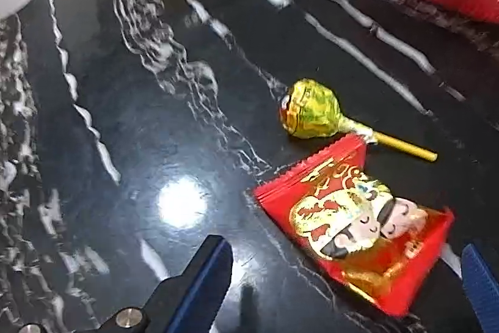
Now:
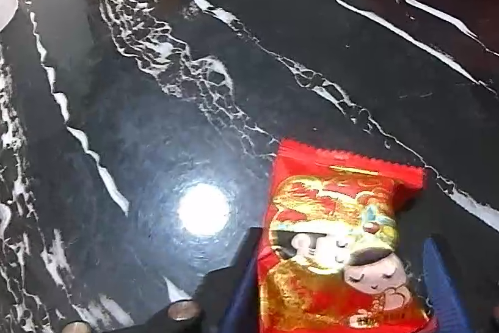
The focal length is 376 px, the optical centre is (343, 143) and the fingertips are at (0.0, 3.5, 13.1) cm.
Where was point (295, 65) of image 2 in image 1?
[271, 79]
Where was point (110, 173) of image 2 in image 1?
[107, 149]
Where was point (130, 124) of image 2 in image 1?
[128, 111]
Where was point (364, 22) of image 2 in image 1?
[335, 50]
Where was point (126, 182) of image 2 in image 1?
[120, 158]
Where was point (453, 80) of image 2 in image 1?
[403, 109]
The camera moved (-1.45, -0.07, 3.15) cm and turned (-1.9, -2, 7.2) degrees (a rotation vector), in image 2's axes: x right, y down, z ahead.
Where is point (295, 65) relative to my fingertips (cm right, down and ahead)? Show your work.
Same point in image 1: (271, 79)
Lens distortion: small
Corrected for the turn = (271, 79) rotated by (1.9, 2, -7.2) degrees = (276, 75)
Shift in x = 276 - 295 = -19 px
Pixels from centre = 276 - 343 = -67 px
Depth = (focal length · move right - pixels from centre · move ahead) / shift = (376 · (-1.45) - (-67) · 3.15) / (-19) = (-545.2 - (-211.05)) / (-19) = -334.15 / (-19) = 17.6 cm
Right of the camera = (x - centre x) · depth / focal length = (295 - 343) · 17.6 / 376 = -2.2 cm
Down from the camera = (y - centre y) · depth / focal length = (65 - 143) · 17.6 / 376 = -3.7 cm
Offset = (right, down, depth) - fingertips = (-2.2, -3.7, 17.6) - (0.0, 3.5, 13.1) = (-2.2, -7.2, 4.5) cm
Would closing now pinch that exact spot? no
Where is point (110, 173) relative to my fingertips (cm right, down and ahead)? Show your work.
Same point in image 1: (107, 149)
Lens distortion: too large to triangulate
Estimated depth ≈ 13.8 cm
Right of the camera ≈ -9.9 cm
Down from the camera ≈ 1.3 cm
Offset = (right, down, depth) - fingertips = (-9.9, 1.3, 13.8) - (0.0, 3.5, 13.1) = (-9.9, -2.2, 0.7) cm
Would closing now pinch that exact spot? no
